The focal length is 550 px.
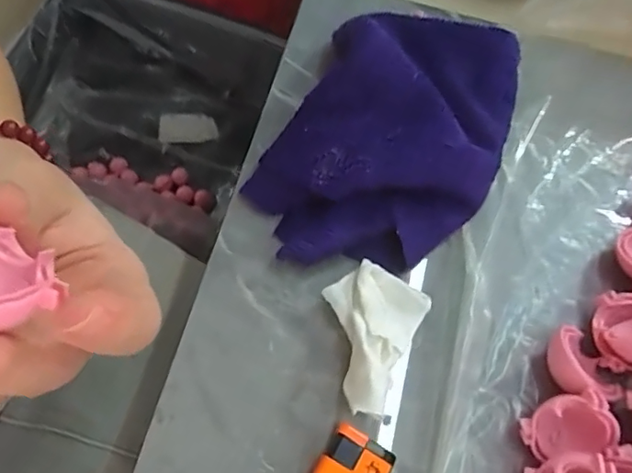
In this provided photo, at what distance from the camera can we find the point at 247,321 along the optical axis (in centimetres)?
21.7

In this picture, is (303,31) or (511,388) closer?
(511,388)

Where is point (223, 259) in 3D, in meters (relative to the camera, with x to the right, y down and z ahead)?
(-0.038, 0.010, 0.226)

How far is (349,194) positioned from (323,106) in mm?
40

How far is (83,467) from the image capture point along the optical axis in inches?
13.15

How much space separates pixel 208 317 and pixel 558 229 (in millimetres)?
157

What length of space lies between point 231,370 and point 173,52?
2.684 ft

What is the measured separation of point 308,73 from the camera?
263mm

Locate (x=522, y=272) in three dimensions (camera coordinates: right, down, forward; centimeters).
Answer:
(8.7, 1.5, 23.2)

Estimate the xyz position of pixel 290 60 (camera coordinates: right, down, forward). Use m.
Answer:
(-0.012, -0.086, 0.267)

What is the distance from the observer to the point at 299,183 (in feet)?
0.732

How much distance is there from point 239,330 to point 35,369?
0.310ft

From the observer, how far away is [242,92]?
37.09 inches

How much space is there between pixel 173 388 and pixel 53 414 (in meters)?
0.188

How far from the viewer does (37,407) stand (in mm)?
346

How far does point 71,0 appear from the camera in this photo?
0.888 metres

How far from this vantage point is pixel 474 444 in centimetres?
20.3

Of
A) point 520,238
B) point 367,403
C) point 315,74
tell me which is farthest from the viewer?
point 315,74

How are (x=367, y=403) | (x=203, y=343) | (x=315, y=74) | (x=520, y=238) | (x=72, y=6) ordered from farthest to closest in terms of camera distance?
(x=72, y=6) > (x=315, y=74) > (x=520, y=238) > (x=203, y=343) > (x=367, y=403)

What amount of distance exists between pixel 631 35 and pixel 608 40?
0.011 meters

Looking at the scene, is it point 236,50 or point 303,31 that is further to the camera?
point 236,50

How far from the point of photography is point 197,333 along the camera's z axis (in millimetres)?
213

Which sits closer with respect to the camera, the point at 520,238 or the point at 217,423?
the point at 217,423
